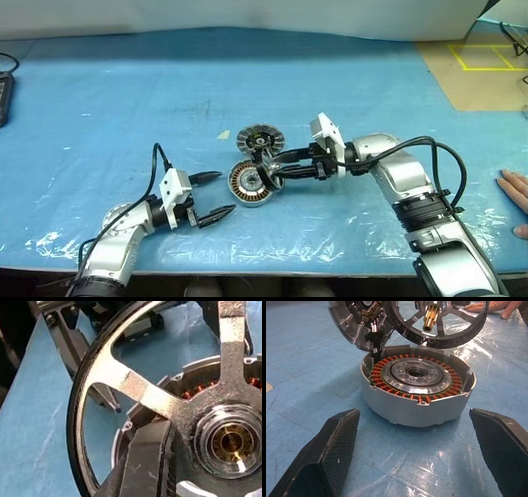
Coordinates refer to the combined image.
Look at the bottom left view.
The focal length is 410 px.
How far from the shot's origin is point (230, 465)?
0.096 meters

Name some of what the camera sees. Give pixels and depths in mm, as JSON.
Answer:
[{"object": "spoked rotor", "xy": [229, 429], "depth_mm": 94}]

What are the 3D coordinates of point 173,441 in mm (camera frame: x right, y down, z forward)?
(9, 9, 82)

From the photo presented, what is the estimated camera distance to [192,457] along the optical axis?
97mm

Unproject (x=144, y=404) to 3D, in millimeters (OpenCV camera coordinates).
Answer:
(4, 1, 100)

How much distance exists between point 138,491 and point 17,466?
0.187 meters

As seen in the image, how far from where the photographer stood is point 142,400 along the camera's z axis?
100mm

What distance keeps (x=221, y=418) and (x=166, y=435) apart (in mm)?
19

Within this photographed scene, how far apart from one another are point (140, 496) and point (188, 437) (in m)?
0.032

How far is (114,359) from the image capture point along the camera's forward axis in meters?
0.102

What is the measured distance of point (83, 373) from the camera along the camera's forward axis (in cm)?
10.3

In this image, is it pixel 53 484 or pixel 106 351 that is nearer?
pixel 106 351

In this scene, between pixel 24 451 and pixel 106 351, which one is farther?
pixel 24 451

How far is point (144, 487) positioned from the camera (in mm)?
69

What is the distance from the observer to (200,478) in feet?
0.324

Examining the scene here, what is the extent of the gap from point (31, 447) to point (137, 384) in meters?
0.165

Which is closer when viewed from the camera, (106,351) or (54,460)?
(106,351)

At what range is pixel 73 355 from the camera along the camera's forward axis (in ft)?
0.726
